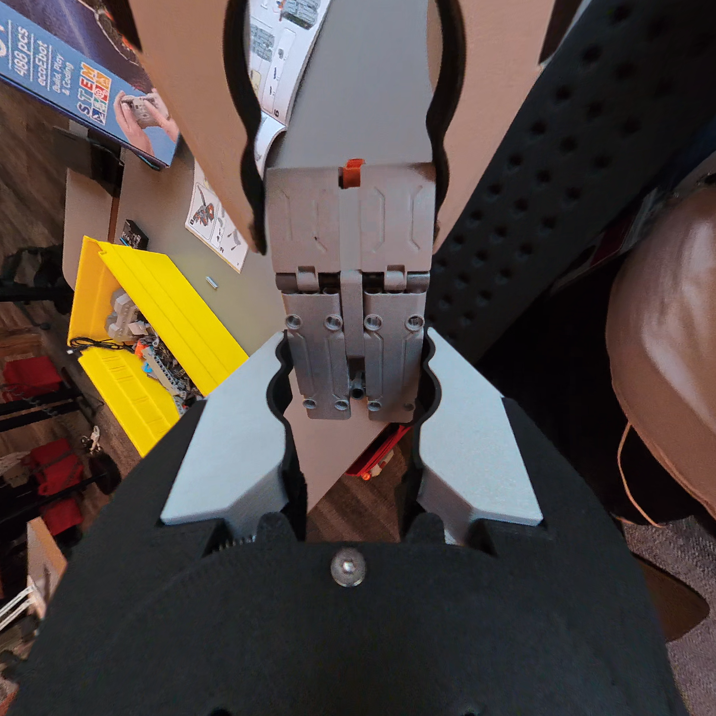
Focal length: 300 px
- Identify whichever of the black perforated board at (x=562, y=162) and the blue kit box at (x=81, y=89) lies farther from the camera.
A. the blue kit box
B. the black perforated board
- A
- What is the depth value of the point at (x=8, y=436)?
A. 10.997 m
B. 18.650 m
C. 6.484 m
D. 3.823 m
- D
- Who's closer to the camera, the small dark pin at (x=358, y=383) or the grey table at (x=360, y=97)?
A. the small dark pin
B. the grey table
- A
- How far off is the point at (x=329, y=499) from whoever took this picture?
A. 4.695 m
B. 2.588 m
C. 1.427 m
- C
- Looking at this photo, is the point at (x=331, y=148) or the point at (x=53, y=151) farther from where the picture was taken?
A. the point at (x=331, y=148)
B. the point at (x=53, y=151)
- B
